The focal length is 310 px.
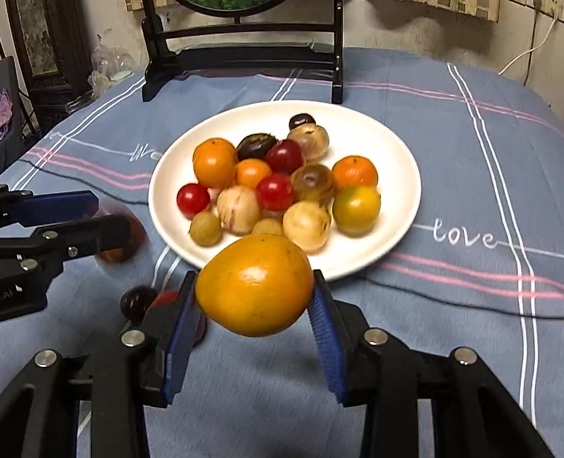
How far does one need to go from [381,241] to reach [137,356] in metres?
0.20

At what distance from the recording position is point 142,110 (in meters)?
0.46

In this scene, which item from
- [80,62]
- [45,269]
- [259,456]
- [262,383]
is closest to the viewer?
[45,269]

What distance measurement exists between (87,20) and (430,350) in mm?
1849

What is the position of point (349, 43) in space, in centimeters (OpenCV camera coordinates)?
(25.7, -66.4, 96.0)

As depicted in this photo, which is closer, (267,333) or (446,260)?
(267,333)

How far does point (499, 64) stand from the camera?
79.4cm

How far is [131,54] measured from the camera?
48.05 inches

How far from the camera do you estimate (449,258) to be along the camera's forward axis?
0.24 metres

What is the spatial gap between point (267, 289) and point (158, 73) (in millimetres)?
562

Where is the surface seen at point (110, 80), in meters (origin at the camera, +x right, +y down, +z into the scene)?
(-0.782, -0.671, 1.139)

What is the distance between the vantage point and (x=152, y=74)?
1.597ft

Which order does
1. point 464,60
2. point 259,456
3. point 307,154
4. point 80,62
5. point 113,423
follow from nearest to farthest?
point 113,423 → point 259,456 → point 307,154 → point 464,60 → point 80,62

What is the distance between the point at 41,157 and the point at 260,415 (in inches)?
18.29

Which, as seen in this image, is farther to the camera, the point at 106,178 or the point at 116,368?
the point at 106,178

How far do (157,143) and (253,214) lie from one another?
196 mm

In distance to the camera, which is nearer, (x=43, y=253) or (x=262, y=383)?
(x=43, y=253)

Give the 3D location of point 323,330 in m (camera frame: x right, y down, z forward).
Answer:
(0.013, 0.032, 0.093)

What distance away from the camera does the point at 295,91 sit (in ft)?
1.52

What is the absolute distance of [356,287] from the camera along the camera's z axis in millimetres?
229

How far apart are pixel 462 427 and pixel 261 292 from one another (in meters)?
0.07

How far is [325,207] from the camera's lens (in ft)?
0.85

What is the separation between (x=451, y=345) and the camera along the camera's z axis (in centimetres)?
18.9
